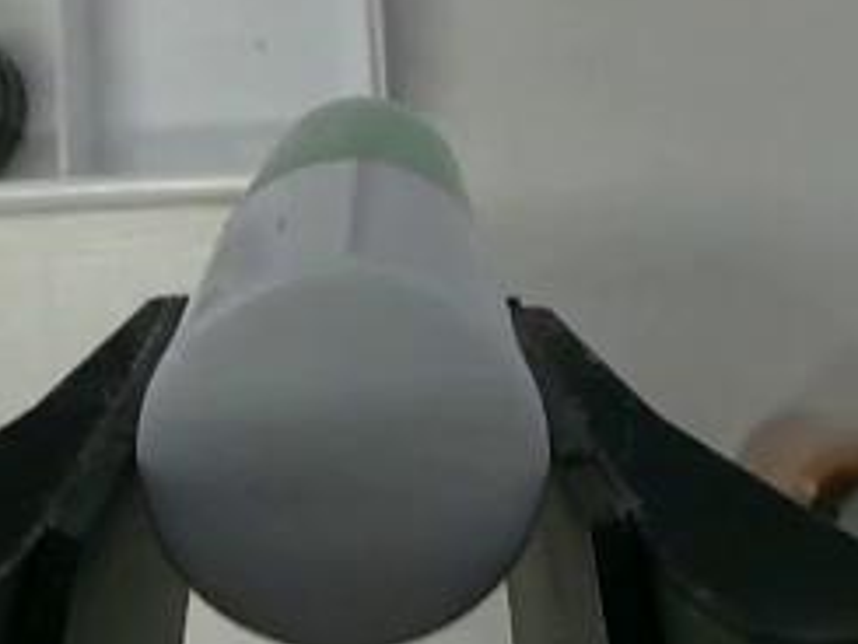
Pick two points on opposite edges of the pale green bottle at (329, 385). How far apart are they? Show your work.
Physical span ≈ 3.0 cm
Endpoints: (137, 455), (509, 321)
Span in pixels = √((509 − 137)² + (455 − 321)²) = 395 px
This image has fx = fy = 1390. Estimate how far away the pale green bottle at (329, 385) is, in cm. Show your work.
Distance from the camera = focal length × physical span ÷ span in pixels = 1390 × 3.0 ÷ 395 = 10.6 cm
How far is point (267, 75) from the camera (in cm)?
38.1
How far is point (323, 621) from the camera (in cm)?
10.2
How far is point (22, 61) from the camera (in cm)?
38.7
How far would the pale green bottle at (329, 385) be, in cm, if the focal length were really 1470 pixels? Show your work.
Distance from the camera = focal length × physical span ÷ span in pixels = 1470 × 3.0 ÷ 395 = 11.2 cm
